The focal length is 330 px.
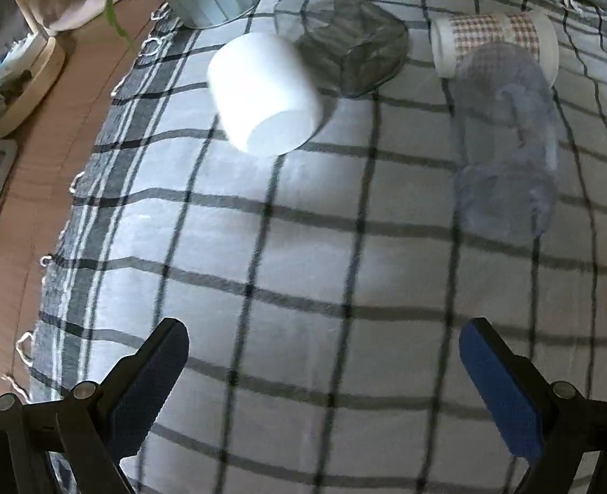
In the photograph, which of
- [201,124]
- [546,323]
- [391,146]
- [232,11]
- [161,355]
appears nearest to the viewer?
[161,355]

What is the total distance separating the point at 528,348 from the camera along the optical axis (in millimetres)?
166

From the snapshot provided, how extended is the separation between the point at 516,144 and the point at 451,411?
6.02 inches

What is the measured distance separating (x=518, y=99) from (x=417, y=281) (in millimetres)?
122

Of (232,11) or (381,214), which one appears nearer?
(381,214)

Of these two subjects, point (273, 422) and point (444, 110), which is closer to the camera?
point (273, 422)

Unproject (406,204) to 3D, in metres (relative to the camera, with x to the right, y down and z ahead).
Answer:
(0.066, -0.027, 0.204)

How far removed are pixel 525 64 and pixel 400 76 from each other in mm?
109

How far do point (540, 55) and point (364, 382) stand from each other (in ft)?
0.85

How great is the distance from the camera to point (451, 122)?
0.22m

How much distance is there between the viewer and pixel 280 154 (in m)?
0.23

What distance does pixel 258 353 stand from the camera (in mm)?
190

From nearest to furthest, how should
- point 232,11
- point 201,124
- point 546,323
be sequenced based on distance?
point 546,323, point 201,124, point 232,11

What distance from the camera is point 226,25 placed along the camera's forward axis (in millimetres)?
286

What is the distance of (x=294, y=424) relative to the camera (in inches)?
6.90

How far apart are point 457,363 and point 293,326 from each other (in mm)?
100

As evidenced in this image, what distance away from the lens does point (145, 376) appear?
81 millimetres

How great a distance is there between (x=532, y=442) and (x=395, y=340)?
5.03 inches

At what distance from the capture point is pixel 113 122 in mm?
264

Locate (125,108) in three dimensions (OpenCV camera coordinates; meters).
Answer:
(-0.171, -0.127, 0.263)

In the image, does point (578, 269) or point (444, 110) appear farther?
point (444, 110)

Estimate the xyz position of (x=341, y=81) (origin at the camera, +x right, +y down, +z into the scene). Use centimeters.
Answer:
(2.6, -11.9, 21.7)

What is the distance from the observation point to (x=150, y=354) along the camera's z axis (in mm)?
87
